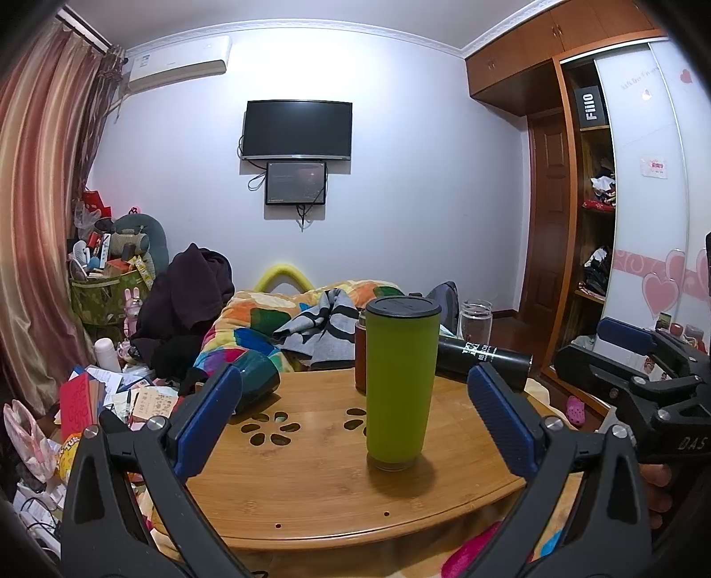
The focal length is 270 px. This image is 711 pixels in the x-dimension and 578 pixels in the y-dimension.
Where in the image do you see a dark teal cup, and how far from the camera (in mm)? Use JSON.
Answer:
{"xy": [258, 378], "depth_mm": 346}

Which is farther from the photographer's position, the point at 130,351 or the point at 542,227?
the point at 542,227

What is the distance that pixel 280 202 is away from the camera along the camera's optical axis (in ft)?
5.574

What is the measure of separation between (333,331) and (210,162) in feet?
5.272

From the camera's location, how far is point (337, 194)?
5.990 feet

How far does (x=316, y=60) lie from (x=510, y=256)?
241.2 cm

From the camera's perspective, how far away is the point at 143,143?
1.348 metres

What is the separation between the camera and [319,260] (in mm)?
1916

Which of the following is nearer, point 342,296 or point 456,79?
point 342,296

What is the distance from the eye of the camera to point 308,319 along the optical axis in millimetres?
751

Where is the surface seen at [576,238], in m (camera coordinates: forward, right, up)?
(1.151, 1.244, 0.275)

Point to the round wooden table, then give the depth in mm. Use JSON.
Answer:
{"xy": [311, 480], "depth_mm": 227}

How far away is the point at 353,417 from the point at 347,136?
5.921 ft

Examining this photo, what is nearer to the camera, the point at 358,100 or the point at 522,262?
the point at 358,100

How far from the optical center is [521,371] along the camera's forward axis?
1.168 ft

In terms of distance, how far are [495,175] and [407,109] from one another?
38.77 inches

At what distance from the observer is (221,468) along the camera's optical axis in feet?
0.738

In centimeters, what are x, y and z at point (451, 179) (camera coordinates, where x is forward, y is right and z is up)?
(198.8, 76.7, 86.4)

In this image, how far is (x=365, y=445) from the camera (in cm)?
28.5

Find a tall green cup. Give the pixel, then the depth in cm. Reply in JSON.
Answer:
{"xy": [400, 383], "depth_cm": 21.5}
